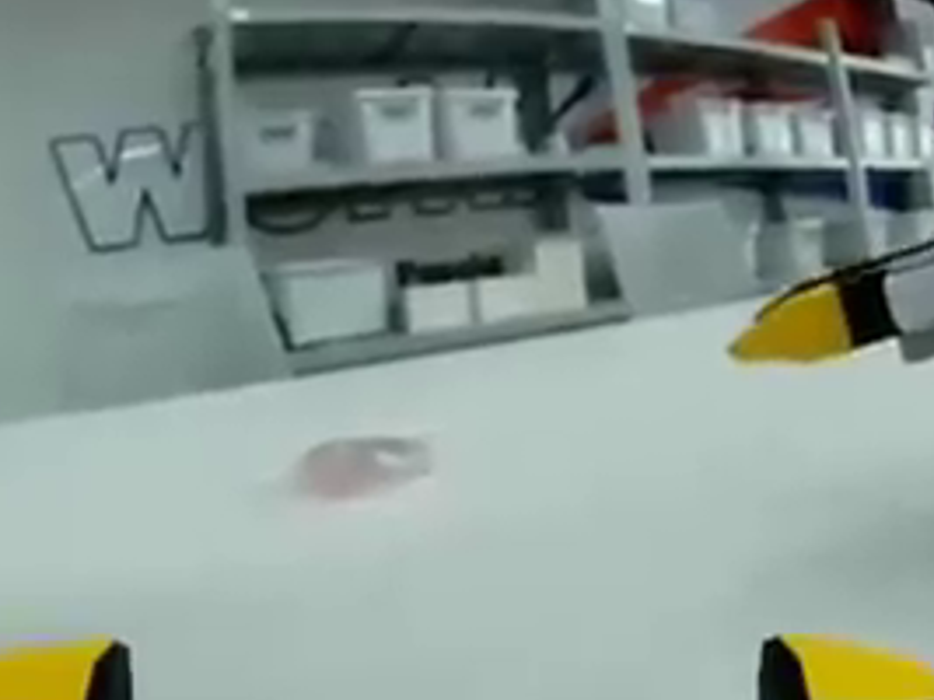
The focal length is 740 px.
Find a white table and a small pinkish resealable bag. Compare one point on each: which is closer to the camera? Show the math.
White table: pixel (463, 677), depth ≈ 22.6 cm
Small pinkish resealable bag: pixel (365, 470), depth ≈ 48.0 cm
Comparison: 22.6 < 48.0
Closer: white table
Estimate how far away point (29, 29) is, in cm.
245.1
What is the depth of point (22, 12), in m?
2.430
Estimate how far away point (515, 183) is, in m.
3.295
